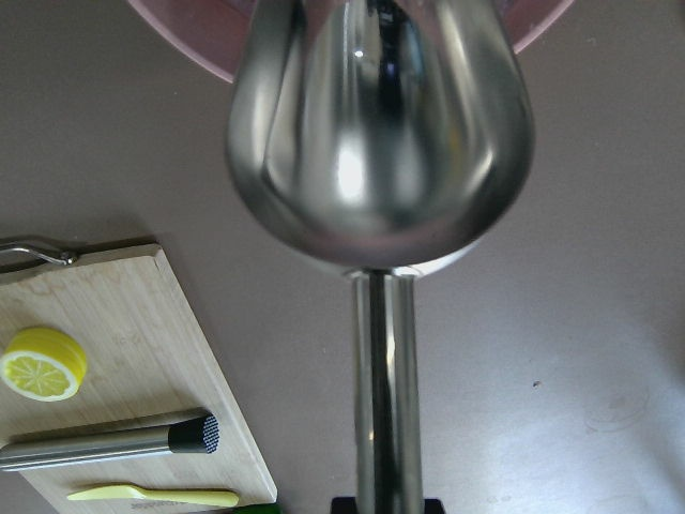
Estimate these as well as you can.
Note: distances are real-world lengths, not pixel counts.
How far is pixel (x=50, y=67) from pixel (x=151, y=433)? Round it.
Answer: Straight-line distance, pixel (x=50, y=67) to pixel (x=151, y=433): 30 cm.
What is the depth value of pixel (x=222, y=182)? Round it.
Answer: Pixel (x=222, y=182) sits 33 cm from the camera.
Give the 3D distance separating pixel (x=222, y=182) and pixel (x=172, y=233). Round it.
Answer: distance from pixel (x=222, y=182) to pixel (x=172, y=233) is roughly 6 cm
